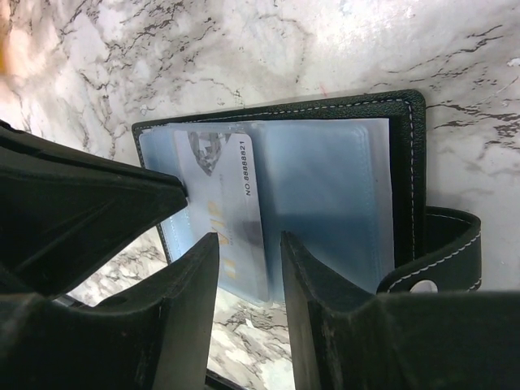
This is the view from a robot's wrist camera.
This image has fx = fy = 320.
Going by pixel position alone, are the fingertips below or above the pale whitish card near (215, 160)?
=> In the picture, the fingertips are below the pale whitish card near (215, 160).
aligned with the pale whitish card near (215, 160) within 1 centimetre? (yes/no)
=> no
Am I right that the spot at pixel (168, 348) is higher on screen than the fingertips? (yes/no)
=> No.
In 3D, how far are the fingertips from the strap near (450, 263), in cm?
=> It measures 8.4 centimetres.
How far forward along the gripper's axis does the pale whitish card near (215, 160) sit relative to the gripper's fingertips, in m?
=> That'd be 0.030 metres.
